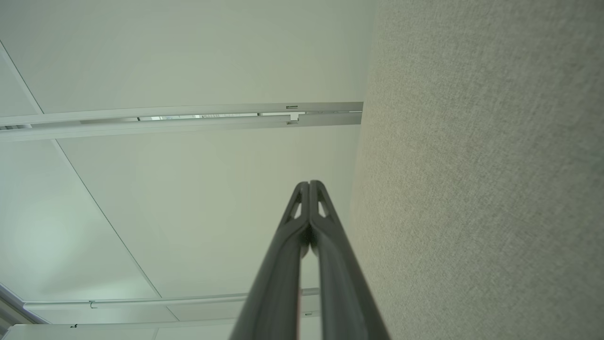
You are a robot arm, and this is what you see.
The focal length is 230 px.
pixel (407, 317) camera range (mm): 253
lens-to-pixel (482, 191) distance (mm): 154
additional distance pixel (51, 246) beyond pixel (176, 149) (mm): 220
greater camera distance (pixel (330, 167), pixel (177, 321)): pixel (177, 321)
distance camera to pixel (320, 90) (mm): 703
